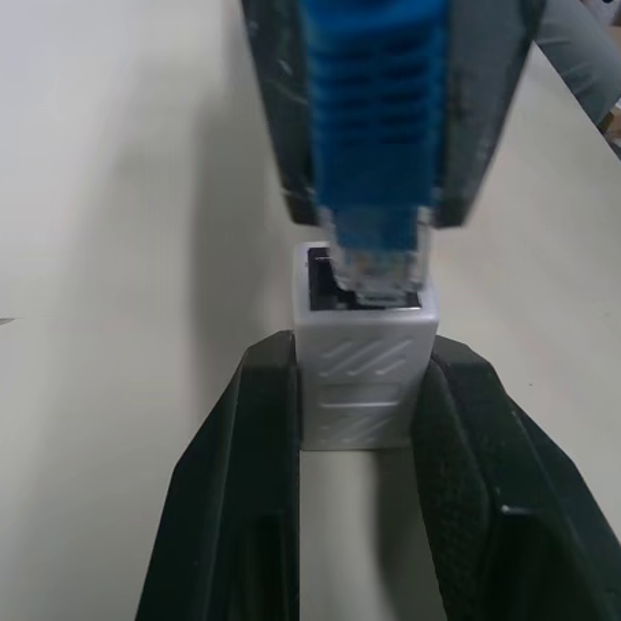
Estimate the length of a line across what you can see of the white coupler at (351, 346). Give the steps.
True size ≈ 1.9 cm
Endpoints: (296, 346), (431, 346)
Size in pixels = 431 - 296 = 135 px
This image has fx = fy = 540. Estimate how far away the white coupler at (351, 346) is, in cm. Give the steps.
Distance from the camera = focal length · true size / size in pixels = 540 · 1.9 / 135 = 7.6 cm
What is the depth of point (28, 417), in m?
0.108
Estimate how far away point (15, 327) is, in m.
0.123
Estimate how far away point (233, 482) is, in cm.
6.2
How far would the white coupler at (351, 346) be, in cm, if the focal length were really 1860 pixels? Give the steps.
Distance from the camera = focal length · true size / size in pixels = 1860 · 1.9 / 135 = 26.2 cm
